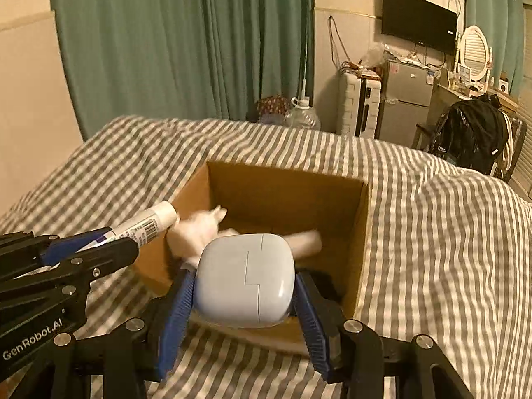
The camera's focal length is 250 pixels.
- Which of the tube and the pale blue rounded case is at the greater distance from the camera?
- As for the tube and the pale blue rounded case, the farther away is the tube.
- The pale blue rounded case width?
- The real-world width of the pale blue rounded case is close to 1.7 in.
